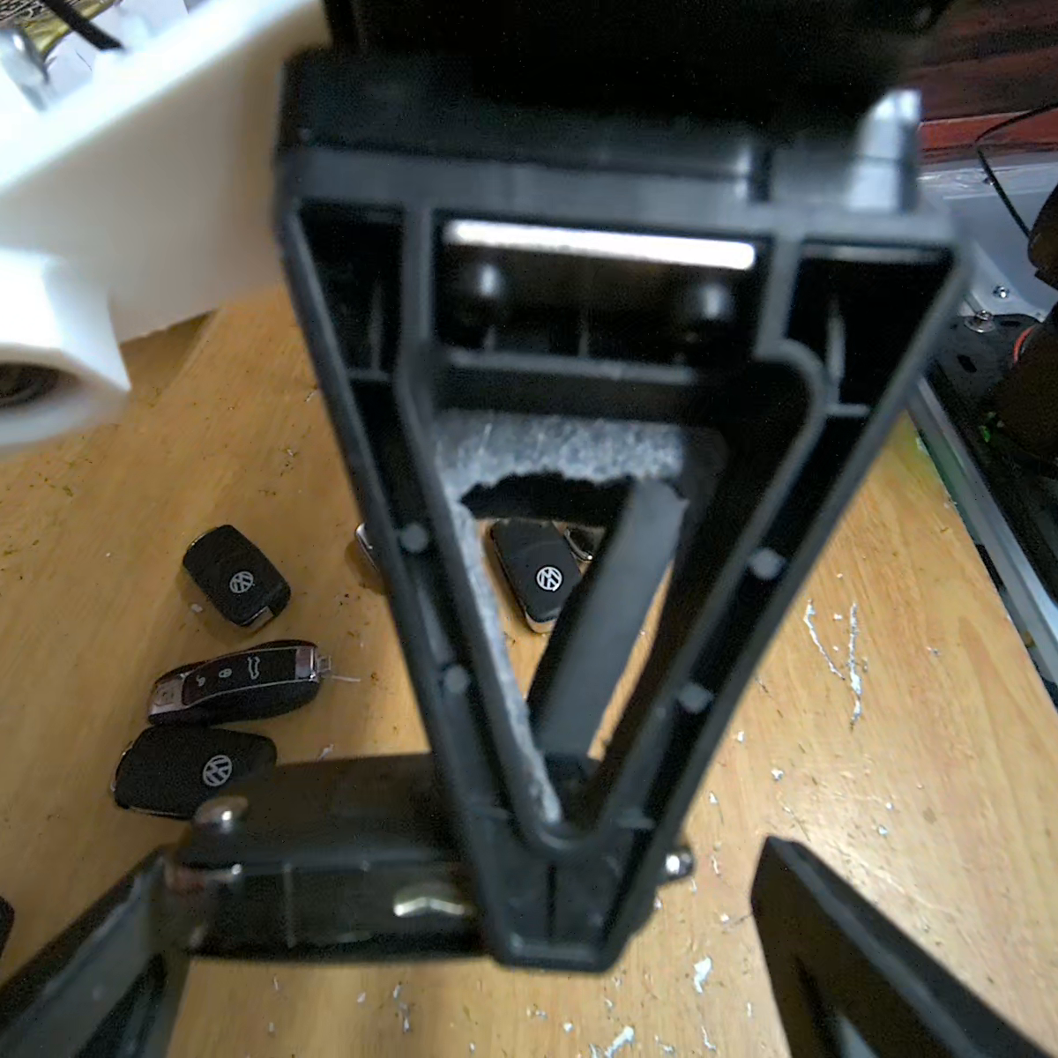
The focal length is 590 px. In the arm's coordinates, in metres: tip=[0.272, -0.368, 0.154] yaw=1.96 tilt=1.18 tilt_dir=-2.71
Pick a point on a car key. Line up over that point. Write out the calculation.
Car key: at (253, 685)
Where the gripper would land: (516, 983)
Offset right in the image ~ -0.106 m
Offset up in the image ~ 0.097 m
Image right, in the arm's axes = (cos(yaw), sin(yaw)) = (cos(1.96), sin(1.96)) = (-0.379, 0.925)
Image up, in the arm's axes = (-sin(yaw), cos(yaw)) = (-0.925, -0.379)
Move = offset right * image right + offset up * image up = -0.106 * (-0.379, 0.925) + 0.097 * (-0.925, -0.379) = (-0.050, -0.135) m
New position = tip + move = (0.272, -0.368) + (-0.050, -0.135) = (0.222, -0.503) m
Distance to move = sqrt((-0.050)**2 + (-0.135)**2) = 0.144 m
Already lined up (within 0.02 m)? 0.144 >= 0.02, so no
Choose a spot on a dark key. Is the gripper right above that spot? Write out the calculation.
Dark key: at (235, 575)
Where the gripper would land: (516, 983)
Offset right in the image ~ -0.129 m
Offset up in the image ~ 0.157 m
Image right, in the arm's axes = (cos(yaw), sin(yaw)) = (cos(1.96), sin(1.96)) = (-0.379, 0.925)
Image up, in the arm's axes = (-sin(yaw), cos(yaw)) = (-0.925, -0.379)
Move = offset right * image right + offset up * image up = -0.129 * (-0.379, 0.925) + 0.157 * (-0.925, -0.379) = (-0.096, -0.179) m
New position = tip + move = (0.272, -0.368) + (-0.096, -0.179) = (0.176, -0.547) m
Distance to move = sqrt((-0.096)**2 + (-0.179)**2) = 0.203 m
Lined up (within 0.02 m)? 0.203 >= 0.02, so no
